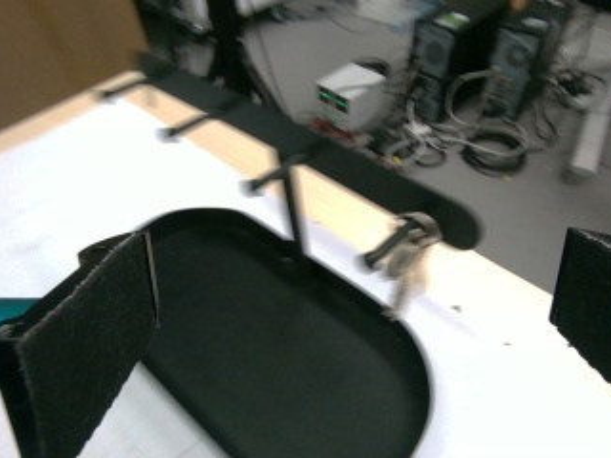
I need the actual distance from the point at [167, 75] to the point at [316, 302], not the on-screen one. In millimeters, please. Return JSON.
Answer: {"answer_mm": 209}
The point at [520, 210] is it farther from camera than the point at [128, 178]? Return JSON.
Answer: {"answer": true}
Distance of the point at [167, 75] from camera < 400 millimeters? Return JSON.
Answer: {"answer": true}
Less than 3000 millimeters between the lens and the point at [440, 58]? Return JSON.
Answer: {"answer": true}
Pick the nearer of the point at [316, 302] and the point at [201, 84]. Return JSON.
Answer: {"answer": "point at [201, 84]"}
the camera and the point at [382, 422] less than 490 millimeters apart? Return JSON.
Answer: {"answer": true}
